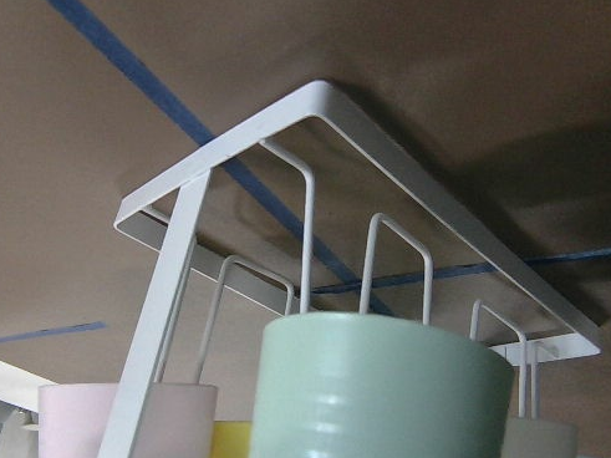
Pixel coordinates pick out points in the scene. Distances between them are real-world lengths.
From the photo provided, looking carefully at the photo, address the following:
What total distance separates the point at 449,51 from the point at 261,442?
0.125 m

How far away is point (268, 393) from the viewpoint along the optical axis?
0.156 metres

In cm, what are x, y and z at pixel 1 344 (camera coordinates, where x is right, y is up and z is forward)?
(-25.9, -9.8, 49.0)

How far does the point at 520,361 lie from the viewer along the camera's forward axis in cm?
33.2

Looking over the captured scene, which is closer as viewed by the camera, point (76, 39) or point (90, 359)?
point (76, 39)

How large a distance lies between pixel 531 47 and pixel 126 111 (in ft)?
0.461

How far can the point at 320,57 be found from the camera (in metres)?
0.184

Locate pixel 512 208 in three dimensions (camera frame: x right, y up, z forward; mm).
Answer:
(84, 8, 235)

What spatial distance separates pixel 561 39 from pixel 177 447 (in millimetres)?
194

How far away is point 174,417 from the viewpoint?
0.224 metres

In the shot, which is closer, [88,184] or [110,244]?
[88,184]

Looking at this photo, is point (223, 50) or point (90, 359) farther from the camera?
point (90, 359)

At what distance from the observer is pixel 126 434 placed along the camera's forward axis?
0.176m

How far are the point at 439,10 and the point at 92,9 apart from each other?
10.4cm

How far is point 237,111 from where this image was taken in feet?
0.686

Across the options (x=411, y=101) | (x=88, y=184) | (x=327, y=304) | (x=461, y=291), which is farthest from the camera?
(x=327, y=304)

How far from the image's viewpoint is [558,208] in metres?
0.231

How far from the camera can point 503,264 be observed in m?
0.251

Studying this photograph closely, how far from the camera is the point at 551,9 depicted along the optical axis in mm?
159

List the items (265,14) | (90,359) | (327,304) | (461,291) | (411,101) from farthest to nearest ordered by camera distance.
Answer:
(90,359), (327,304), (461,291), (411,101), (265,14)

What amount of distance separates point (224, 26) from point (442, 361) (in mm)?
117

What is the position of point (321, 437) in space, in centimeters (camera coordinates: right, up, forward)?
(0.4, -5.0, 13.8)

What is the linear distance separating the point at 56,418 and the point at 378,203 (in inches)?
6.10
